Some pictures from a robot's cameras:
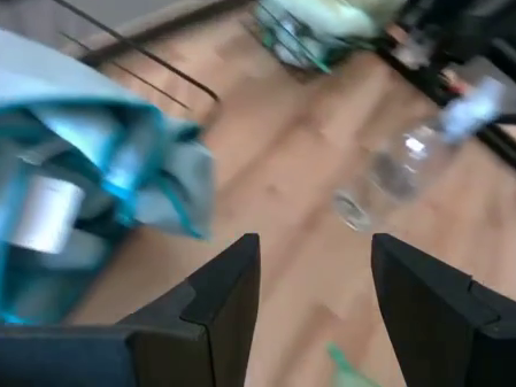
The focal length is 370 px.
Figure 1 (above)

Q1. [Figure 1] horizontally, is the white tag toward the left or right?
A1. left

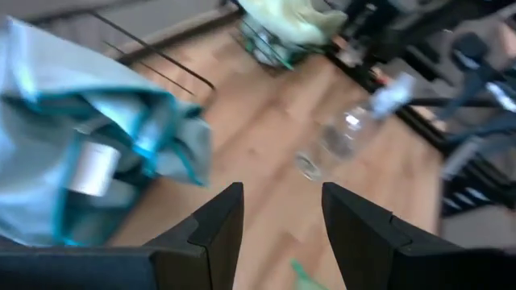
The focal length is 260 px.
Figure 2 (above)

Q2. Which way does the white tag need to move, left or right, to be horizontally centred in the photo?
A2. right

